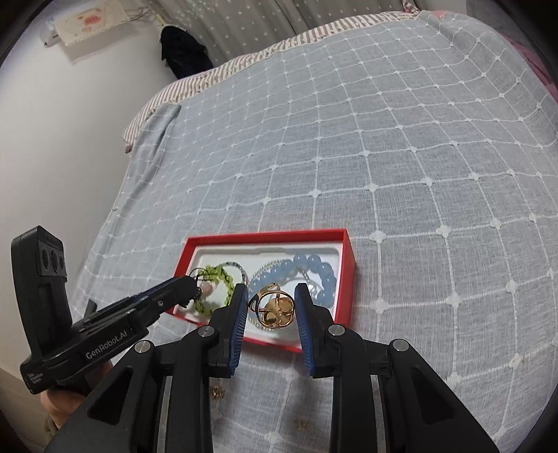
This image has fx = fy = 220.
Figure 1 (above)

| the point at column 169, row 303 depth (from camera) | 154 mm |
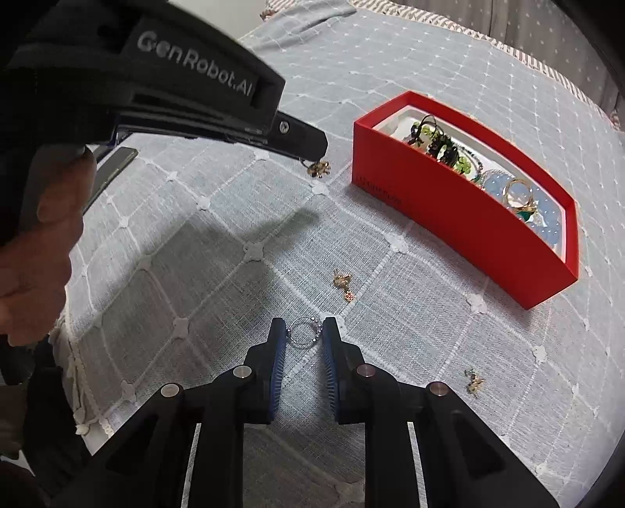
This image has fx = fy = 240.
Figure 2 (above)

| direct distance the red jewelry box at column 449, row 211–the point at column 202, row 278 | 167 mm |
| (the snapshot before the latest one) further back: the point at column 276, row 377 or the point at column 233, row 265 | the point at column 233, row 265 |
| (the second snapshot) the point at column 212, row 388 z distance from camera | 68 mm |
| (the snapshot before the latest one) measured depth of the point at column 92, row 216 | 1158 mm |
